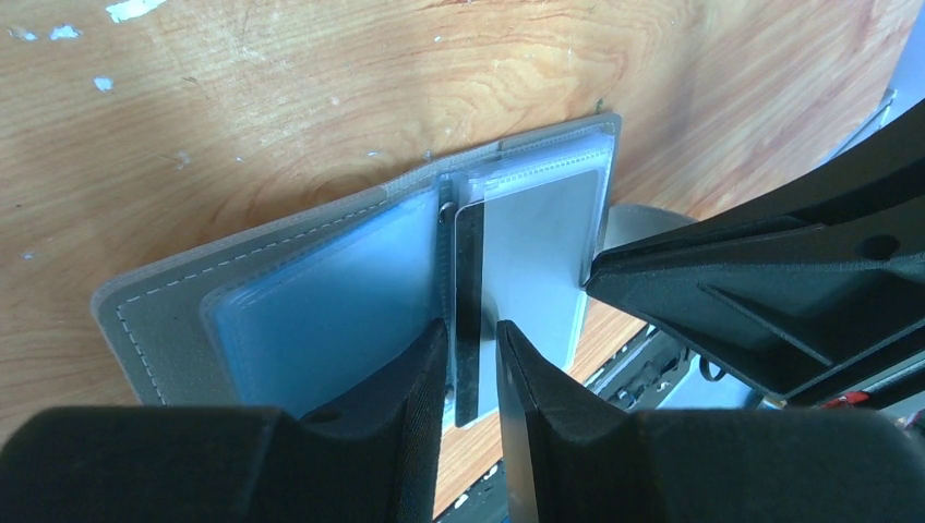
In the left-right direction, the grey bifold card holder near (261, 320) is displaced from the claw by 4 cm left.
